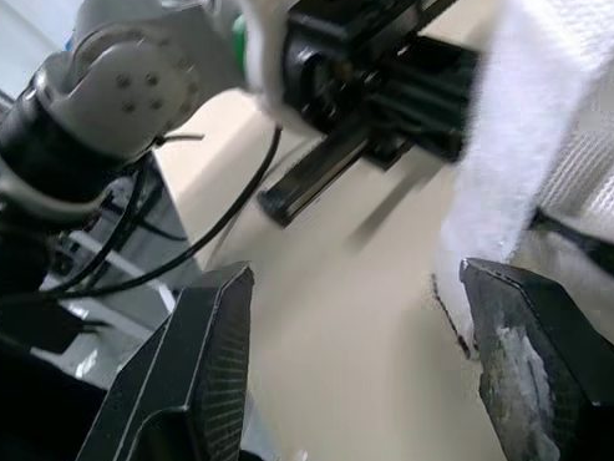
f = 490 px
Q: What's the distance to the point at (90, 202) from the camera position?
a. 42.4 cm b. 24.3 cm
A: b
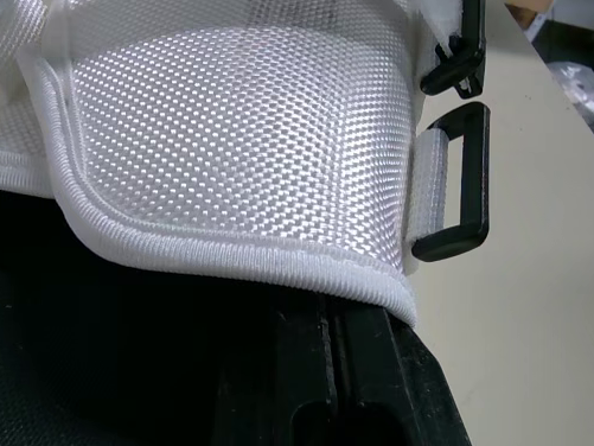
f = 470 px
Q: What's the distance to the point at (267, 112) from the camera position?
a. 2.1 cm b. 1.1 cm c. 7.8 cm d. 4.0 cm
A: c
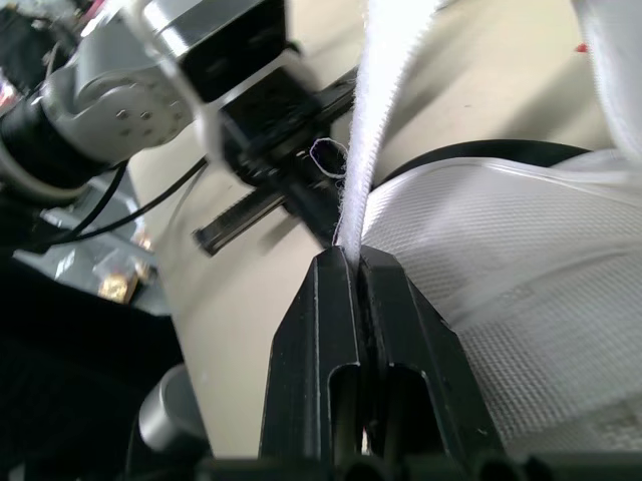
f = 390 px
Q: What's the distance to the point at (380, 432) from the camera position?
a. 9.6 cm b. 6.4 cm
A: b
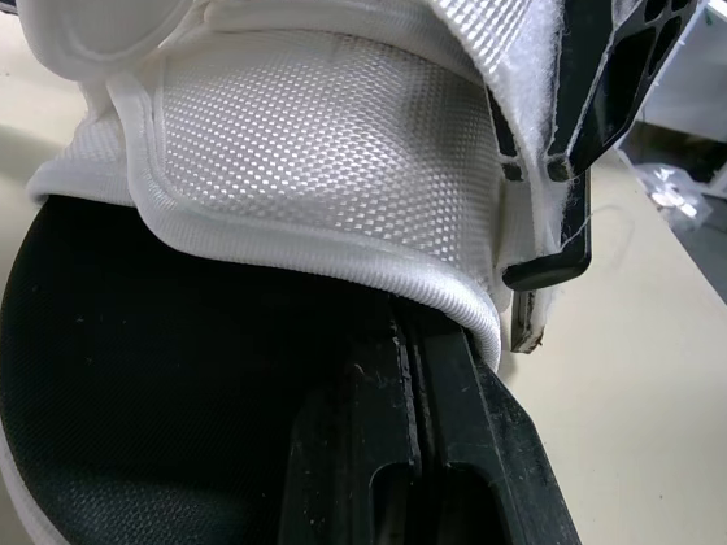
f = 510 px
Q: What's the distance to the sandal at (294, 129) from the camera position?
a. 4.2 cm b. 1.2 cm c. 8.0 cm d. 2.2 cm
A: c
